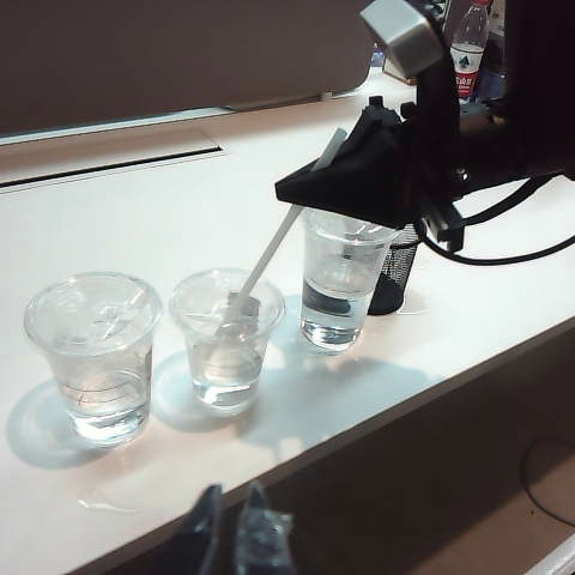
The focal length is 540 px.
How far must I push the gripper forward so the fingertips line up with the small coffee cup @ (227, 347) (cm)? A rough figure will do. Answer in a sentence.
Looking down the gripper's axis, the fingertips are behind the small coffee cup @ (227, 347) by 31 cm.
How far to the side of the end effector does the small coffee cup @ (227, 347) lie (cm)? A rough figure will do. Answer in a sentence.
The left/right gap between the gripper fingers and the small coffee cup @ (227, 347) measures 4 cm to the left.
